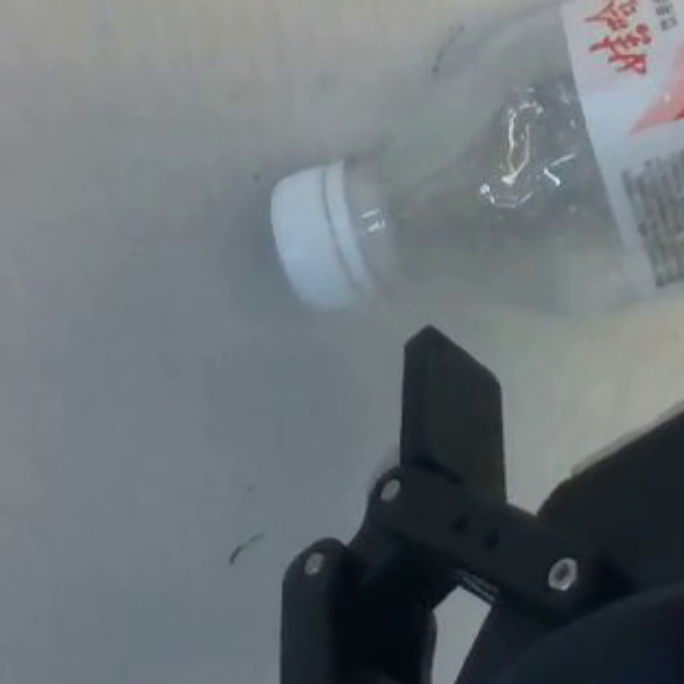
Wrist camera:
Taking the bottle as the fixed target, in which direction, right or left, must the white cap near (313,223) travel within the frame?
Answer:
Right
Given a 2 inches finger opening, is the white cap near (313,223) narrow enough?
Answer:
Yep
